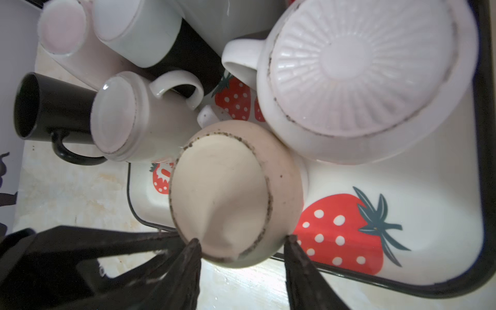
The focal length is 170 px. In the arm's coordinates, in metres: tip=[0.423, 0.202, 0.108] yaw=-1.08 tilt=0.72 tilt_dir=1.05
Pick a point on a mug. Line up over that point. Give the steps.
Mug: pixel (219, 188)
Where the gripper would land: (239, 246)
Error right in the image ≈ -0.010 m
Error up in the image ≈ 0.029 m
Image right, in the arm's axes = (cos(yaw), sin(yaw)) = (cos(-1.08), sin(-1.08)) = (0.471, -0.882)
Image up, in the arm's axes = (-sin(yaw), cos(yaw)) = (0.882, 0.471)
Move = error right × image right + error up × image up = -0.010 × (0.471, -0.882) + 0.029 × (0.882, 0.471) = (0.021, 0.022) m
New position = tip + move = (0.423, 0.202) + (0.021, 0.022) = (0.444, 0.224) m
Length of the move = √(0.021² + 0.022²) = 0.030 m
Lined up to begin with (within 0.02 m)? 0.030 ≥ 0.02, so no
